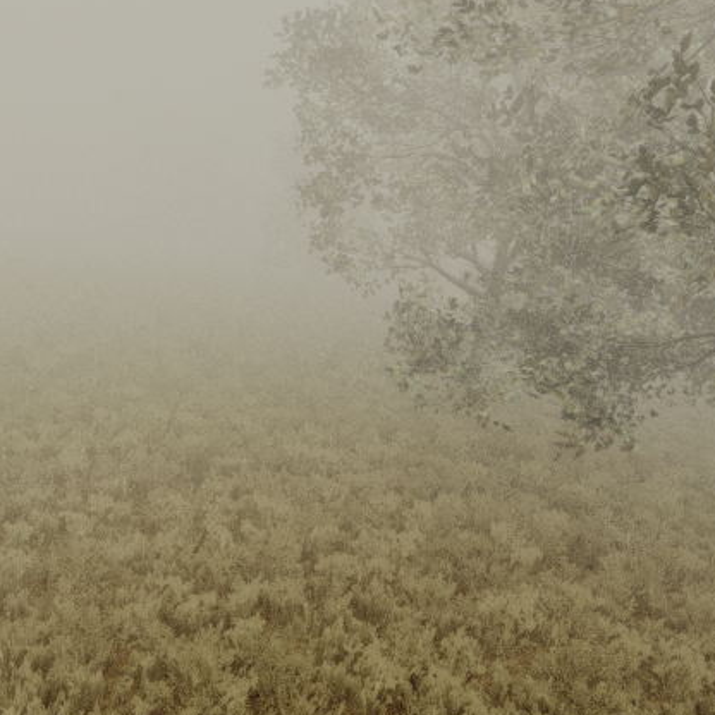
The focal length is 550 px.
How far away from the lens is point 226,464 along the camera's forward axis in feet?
34.4

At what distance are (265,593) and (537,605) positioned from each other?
12.2ft

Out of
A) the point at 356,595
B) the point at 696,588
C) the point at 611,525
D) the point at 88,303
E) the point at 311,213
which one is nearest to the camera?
the point at 356,595

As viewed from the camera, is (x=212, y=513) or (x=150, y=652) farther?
(x=212, y=513)

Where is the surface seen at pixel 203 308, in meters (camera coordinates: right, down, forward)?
(-7.53, -2.41, 25.84)

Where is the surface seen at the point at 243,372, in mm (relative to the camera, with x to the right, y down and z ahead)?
(-3539, 402, 16506)

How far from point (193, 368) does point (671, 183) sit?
38.3ft

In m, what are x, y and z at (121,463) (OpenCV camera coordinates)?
(-4.11, 1.80, 9.30)

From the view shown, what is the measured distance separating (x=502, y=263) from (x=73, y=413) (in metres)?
11.7

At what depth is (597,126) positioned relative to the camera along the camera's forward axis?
9.39 meters

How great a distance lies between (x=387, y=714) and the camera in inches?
234

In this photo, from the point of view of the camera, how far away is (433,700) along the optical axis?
560 cm

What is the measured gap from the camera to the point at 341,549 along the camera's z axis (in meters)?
8.76

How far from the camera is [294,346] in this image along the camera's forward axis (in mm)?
19947

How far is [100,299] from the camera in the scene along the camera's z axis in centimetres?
2240

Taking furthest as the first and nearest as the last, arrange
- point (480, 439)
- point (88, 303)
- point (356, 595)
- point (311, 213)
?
point (311, 213) → point (88, 303) → point (480, 439) → point (356, 595)

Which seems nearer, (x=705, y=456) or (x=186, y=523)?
(x=186, y=523)

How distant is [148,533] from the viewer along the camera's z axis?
798 cm

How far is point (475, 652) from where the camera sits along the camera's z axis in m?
7.11

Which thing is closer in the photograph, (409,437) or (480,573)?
(480,573)

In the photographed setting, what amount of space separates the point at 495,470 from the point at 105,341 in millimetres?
12144

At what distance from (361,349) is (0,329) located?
12.3m
